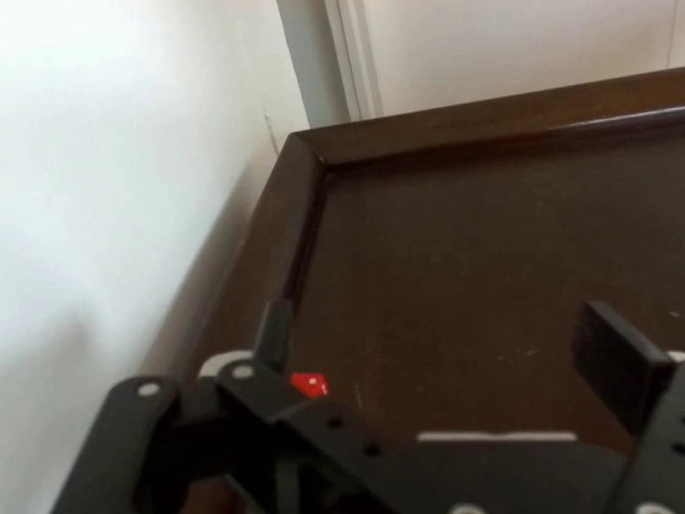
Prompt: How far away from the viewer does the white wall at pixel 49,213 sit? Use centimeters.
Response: 21.3

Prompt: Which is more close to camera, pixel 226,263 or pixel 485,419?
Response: pixel 485,419

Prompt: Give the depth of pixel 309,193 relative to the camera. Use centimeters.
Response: 38.1

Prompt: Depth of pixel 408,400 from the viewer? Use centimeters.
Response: 22.9

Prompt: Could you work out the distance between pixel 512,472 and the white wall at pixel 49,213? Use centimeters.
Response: 20.2

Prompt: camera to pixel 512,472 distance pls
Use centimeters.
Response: 8.8

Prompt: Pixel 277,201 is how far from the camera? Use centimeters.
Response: 35.5

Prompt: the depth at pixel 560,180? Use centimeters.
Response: 34.8

